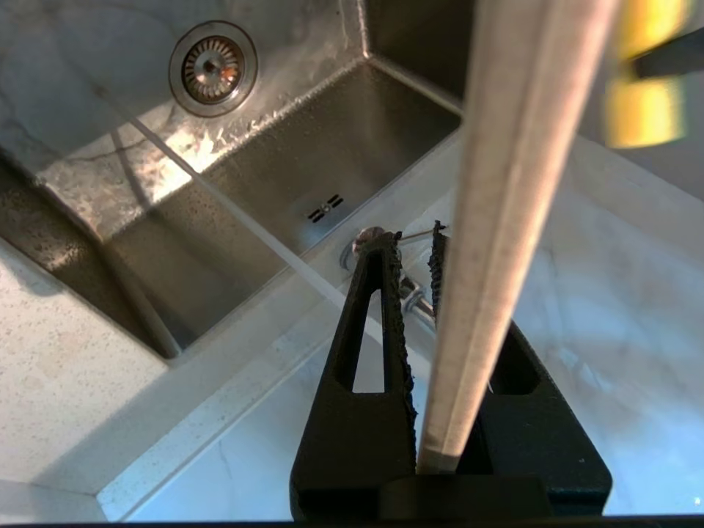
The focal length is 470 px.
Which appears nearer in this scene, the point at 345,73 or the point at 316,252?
the point at 316,252

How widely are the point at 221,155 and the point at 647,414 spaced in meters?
0.62

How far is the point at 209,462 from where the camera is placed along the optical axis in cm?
55.8

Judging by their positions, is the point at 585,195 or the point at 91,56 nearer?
the point at 91,56

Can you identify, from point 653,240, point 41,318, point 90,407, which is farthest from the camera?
point 653,240

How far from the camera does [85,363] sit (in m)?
0.41

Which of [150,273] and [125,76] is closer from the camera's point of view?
[125,76]

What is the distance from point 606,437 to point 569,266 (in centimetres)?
22.7

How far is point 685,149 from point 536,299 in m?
0.31

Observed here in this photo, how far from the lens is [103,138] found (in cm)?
52.4

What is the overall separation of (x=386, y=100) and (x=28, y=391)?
551mm

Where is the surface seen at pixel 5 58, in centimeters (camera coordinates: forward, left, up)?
(42.1, 30.2, 17.9)

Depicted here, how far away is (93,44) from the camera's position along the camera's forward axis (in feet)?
1.52

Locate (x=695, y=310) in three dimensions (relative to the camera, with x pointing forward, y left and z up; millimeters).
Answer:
(584, -441, -60)

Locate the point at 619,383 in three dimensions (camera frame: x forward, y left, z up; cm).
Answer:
(54.9, -32.0, -14.4)

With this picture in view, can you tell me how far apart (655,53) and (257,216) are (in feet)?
1.55

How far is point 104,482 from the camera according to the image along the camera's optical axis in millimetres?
536

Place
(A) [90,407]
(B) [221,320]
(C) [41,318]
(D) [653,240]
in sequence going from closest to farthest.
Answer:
(C) [41,318]
(A) [90,407]
(B) [221,320]
(D) [653,240]

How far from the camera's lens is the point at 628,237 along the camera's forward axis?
0.65 m

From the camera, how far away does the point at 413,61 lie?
26.60 inches

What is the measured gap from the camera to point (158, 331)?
532 millimetres

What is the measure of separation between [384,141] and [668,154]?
16.45 inches

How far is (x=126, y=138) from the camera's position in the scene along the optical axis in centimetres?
54.4
